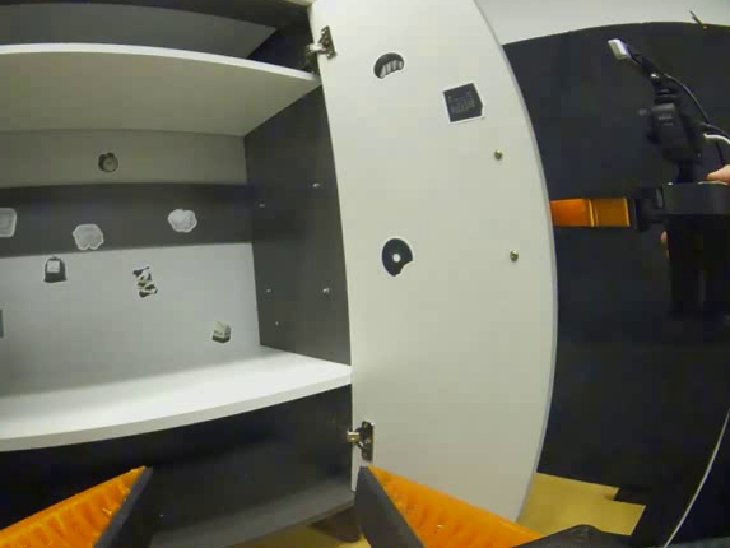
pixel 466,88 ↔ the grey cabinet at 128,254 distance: 51.6cm
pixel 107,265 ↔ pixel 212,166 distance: 26.0cm
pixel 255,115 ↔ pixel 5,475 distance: 76.1cm
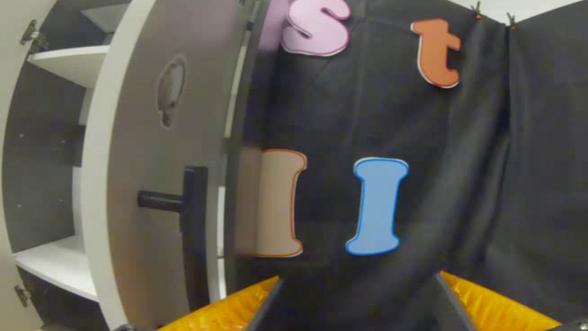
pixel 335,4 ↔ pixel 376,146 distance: 49.7cm
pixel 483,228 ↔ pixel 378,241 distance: 37.0cm
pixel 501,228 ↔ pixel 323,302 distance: 63.4cm
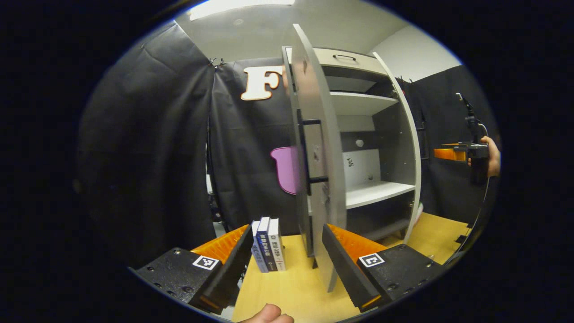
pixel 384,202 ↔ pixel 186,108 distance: 114.9cm
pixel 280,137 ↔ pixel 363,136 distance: 44.2cm
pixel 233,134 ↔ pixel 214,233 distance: 59.0cm
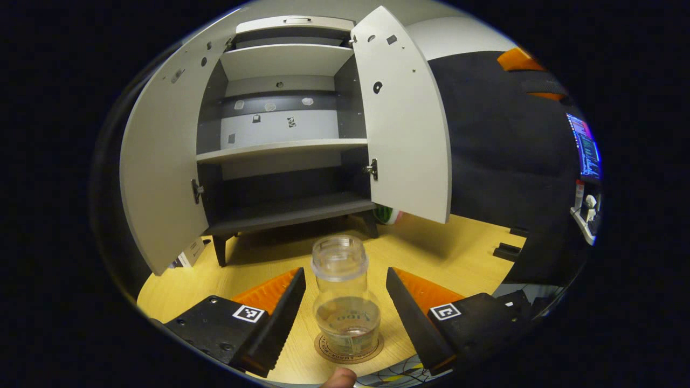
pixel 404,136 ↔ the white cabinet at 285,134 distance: 46.6cm
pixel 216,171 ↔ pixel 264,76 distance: 49.9cm
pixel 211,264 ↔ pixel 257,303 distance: 49.1cm
